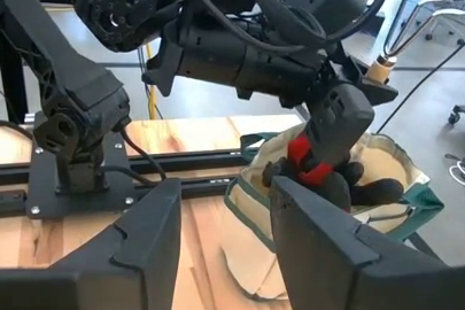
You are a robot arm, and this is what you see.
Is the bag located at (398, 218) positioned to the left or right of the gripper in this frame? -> Right.
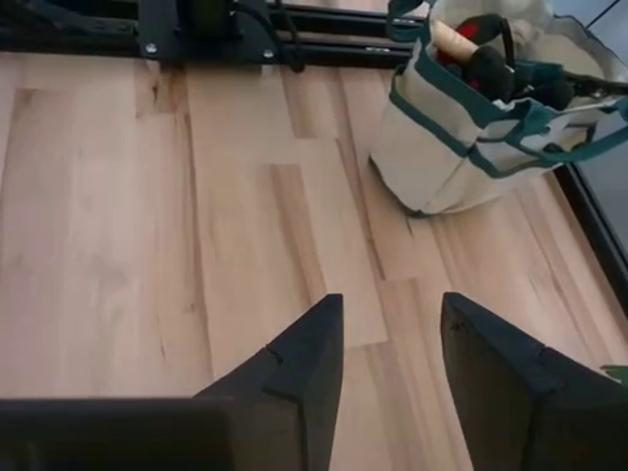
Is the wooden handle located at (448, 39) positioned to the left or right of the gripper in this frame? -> Right.
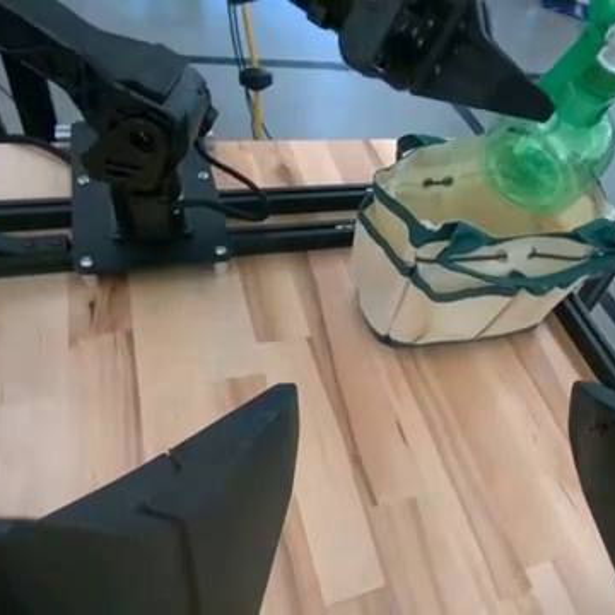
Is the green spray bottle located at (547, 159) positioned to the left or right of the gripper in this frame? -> Right.
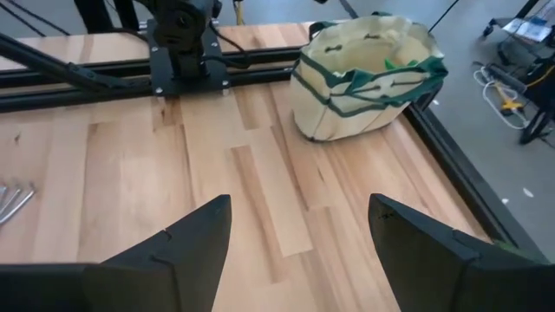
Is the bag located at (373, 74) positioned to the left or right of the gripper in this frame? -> Right.
